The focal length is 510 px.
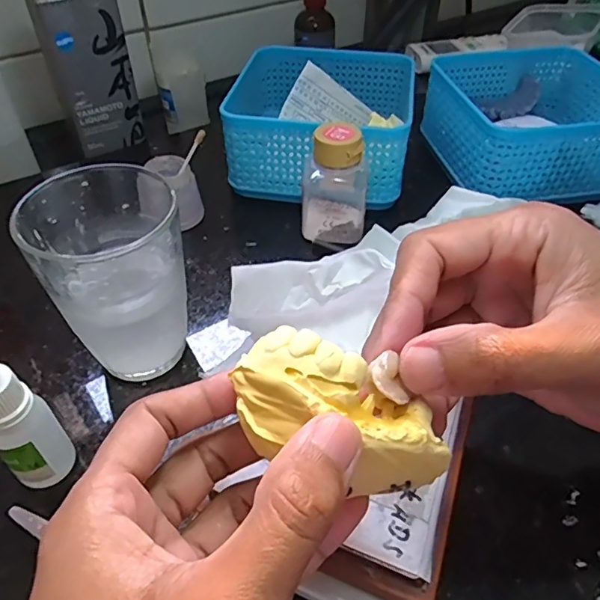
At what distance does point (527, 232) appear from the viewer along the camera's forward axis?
16.8 cm

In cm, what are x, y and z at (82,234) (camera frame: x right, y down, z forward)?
(-10.7, -3.2, 25.0)

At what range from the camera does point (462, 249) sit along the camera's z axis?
0.559 feet

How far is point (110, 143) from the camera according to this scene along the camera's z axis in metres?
0.429

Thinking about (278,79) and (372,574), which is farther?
(278,79)

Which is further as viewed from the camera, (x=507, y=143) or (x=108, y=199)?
(x=507, y=143)

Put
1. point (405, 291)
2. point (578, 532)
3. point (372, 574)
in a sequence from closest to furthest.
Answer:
point (405, 291) → point (372, 574) → point (578, 532)

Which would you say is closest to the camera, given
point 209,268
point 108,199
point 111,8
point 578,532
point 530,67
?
point 578,532

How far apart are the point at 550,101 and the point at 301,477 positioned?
17.78 inches

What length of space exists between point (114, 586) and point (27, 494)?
0.424ft

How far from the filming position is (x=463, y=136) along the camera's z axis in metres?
0.369

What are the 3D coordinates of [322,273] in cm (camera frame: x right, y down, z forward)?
(1.1, -1.2, 23.8)

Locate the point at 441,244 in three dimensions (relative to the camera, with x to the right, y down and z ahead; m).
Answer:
(0.047, -0.019, 0.170)

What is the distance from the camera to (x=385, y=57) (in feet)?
1.365

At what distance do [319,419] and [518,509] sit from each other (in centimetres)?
13.6

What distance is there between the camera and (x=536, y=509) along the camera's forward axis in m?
0.222

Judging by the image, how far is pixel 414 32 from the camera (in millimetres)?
580

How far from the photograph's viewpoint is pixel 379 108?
448mm

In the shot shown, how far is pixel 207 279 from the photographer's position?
12.67 inches

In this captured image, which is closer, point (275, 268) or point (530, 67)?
point (275, 268)

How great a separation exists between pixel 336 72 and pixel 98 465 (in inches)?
15.03

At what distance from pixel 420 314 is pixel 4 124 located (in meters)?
0.374

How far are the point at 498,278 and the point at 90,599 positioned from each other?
15.3cm
